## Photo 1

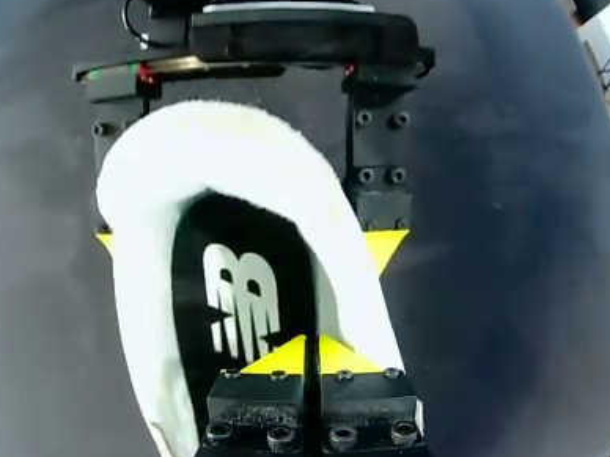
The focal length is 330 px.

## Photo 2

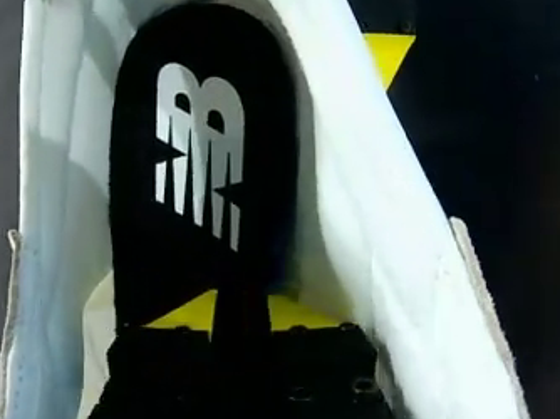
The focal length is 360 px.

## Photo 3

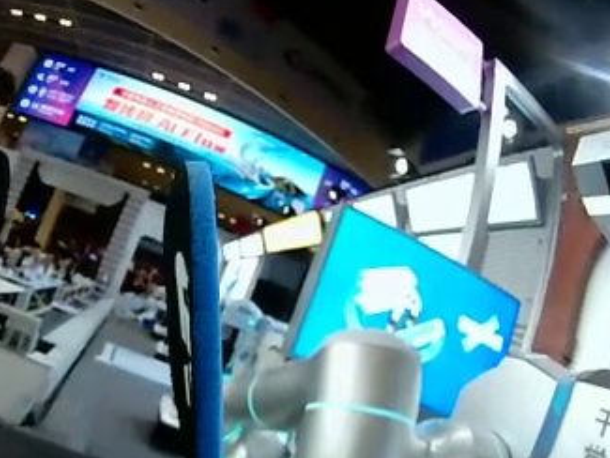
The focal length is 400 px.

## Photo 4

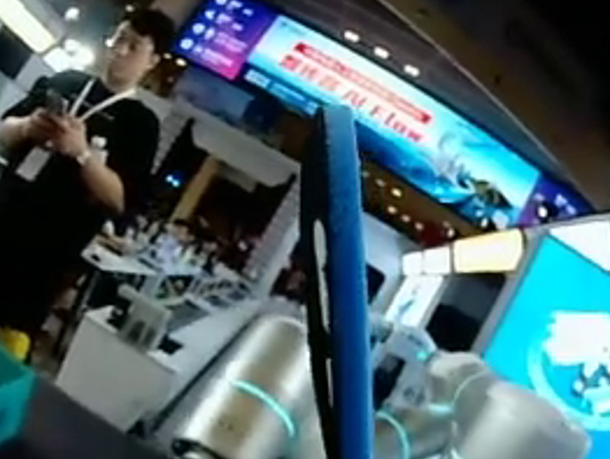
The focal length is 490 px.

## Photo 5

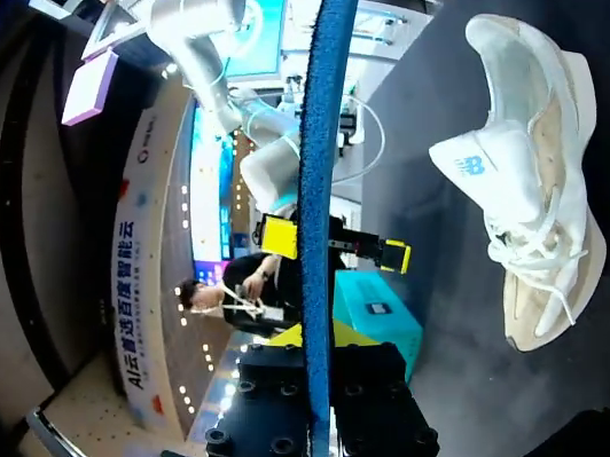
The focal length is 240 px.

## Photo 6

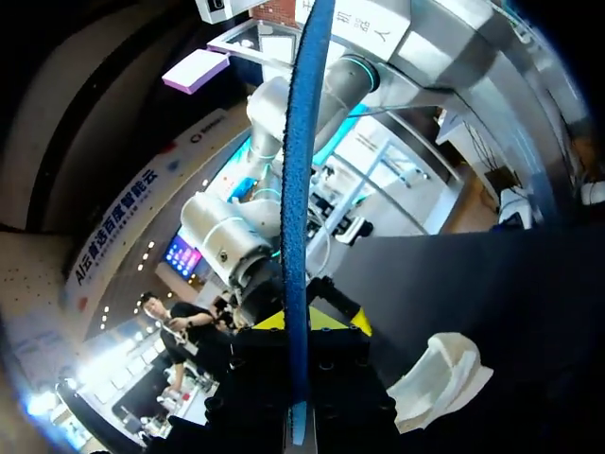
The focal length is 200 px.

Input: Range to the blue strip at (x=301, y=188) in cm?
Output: The depth is 5.5 cm.
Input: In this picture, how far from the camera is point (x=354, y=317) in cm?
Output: 23.8 cm or so.
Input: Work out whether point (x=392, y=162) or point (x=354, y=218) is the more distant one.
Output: Point (x=354, y=218) is further.
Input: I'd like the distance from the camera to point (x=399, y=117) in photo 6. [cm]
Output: It's roughly 143.2 cm from the lens.
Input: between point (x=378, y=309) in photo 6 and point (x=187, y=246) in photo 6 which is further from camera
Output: Point (x=187, y=246) in photo 6 is further.
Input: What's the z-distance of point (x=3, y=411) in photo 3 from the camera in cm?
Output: Looks like 180.8 cm.
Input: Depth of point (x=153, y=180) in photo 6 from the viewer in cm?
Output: Maybe 518.6 cm.
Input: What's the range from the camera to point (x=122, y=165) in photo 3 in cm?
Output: I'd say 651.3 cm.
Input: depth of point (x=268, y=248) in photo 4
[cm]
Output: About 708.1 cm from the camera.
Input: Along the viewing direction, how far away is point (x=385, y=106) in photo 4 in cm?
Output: Approximately 686.0 cm.
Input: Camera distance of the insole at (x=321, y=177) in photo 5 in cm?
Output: Looks like 5.2 cm.
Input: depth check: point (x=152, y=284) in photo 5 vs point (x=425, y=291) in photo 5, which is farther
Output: It would be point (x=152, y=284) in photo 5.
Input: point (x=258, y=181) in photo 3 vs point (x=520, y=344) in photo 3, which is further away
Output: Probably point (x=258, y=181) in photo 3.
